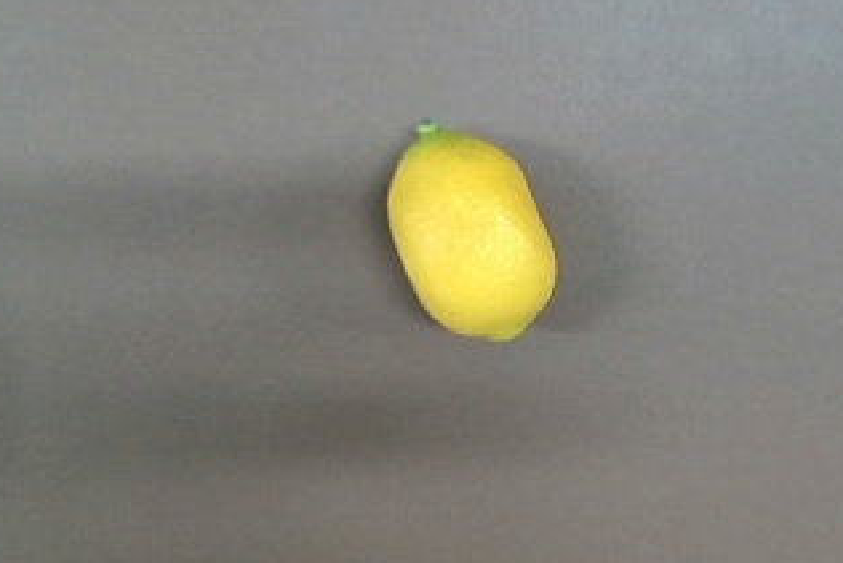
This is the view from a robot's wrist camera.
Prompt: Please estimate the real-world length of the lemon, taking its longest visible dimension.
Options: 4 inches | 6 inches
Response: 4 inches

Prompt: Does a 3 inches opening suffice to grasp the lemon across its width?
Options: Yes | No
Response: Yes

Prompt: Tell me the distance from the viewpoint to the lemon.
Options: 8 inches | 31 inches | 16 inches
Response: 16 inches

